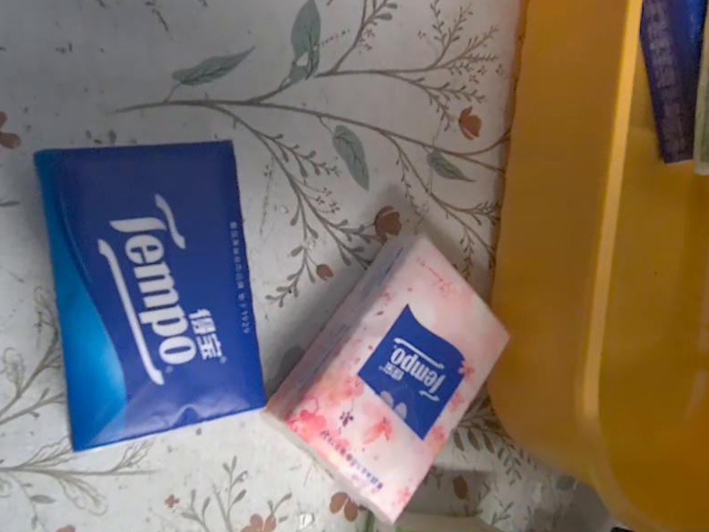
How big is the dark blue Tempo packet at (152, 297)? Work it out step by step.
Physical span ≈ 7.1 cm
Edge pixels: (133, 146), (170, 428)
Span in pixels = sqrt((170 - 133)^2 + (428 - 146)^2) = 284 px
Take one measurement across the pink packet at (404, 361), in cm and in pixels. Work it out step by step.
Physical span ≈ 7.2 cm
Edge pixels: (327, 466), (465, 281)
Span in pixels = sqrt((465 - 327)^2 + (466 - 281)^2) = 231 px
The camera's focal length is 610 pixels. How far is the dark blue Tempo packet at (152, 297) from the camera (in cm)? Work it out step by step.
Distance = focal length * physical span / span in pixels = 610 * 7.1 / 284 = 15.2 cm
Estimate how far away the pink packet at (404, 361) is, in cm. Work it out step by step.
Distance = focal length * physical span / span in pixels = 610 * 7.2 / 231 = 19.0 cm
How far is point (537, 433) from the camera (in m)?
0.21
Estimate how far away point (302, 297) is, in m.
0.21
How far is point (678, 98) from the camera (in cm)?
25.9
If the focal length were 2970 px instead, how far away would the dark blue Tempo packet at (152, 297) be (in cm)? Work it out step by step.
Distance = focal length * physical span / span in pixels = 2970 * 7.1 / 284 = 74.2 cm
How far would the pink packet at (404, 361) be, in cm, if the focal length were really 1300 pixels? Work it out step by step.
Distance = focal length * physical span / span in pixels = 1300 * 7.2 / 231 = 40.5 cm
